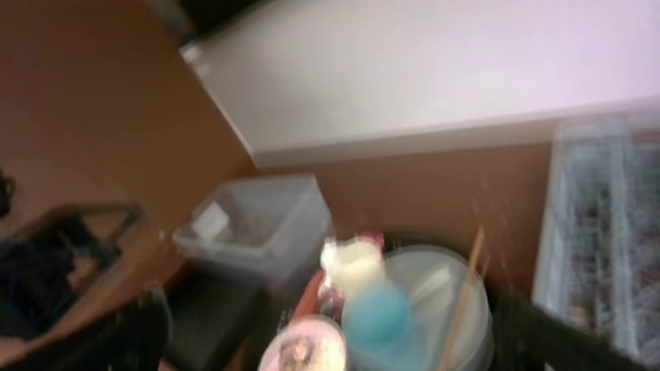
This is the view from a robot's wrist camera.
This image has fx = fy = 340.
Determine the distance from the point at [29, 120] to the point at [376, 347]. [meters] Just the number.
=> 0.882
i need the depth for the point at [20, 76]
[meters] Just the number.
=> 0.736
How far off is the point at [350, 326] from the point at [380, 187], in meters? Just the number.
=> 0.373
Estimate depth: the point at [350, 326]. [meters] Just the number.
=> 0.363
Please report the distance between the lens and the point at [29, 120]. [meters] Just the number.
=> 0.744
